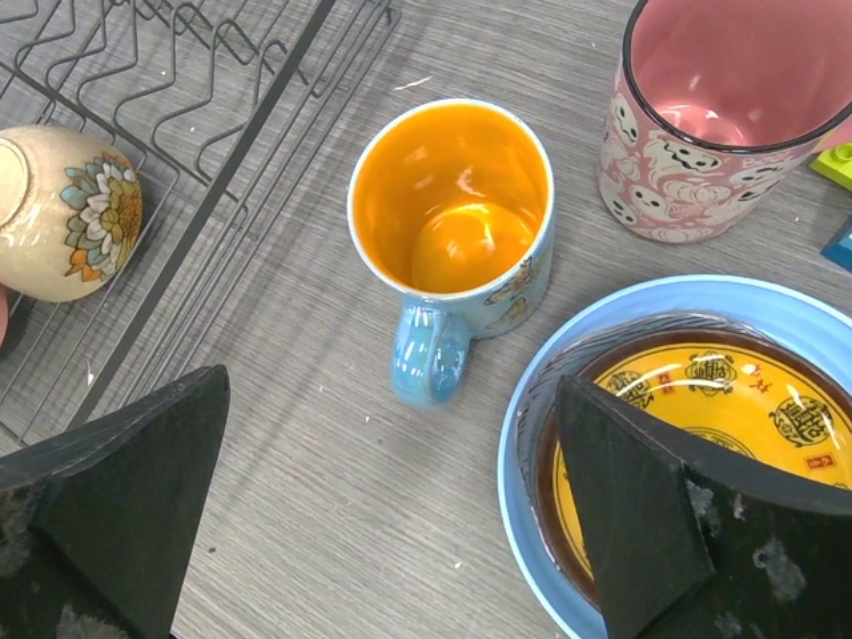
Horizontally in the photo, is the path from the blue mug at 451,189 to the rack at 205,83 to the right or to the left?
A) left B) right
A) left
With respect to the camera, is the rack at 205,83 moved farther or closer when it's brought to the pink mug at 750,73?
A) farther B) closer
B) closer
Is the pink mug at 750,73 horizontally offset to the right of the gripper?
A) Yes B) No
A) Yes
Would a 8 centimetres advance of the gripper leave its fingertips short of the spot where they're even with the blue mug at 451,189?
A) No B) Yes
B) Yes
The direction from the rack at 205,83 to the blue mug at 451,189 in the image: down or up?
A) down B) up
A) down
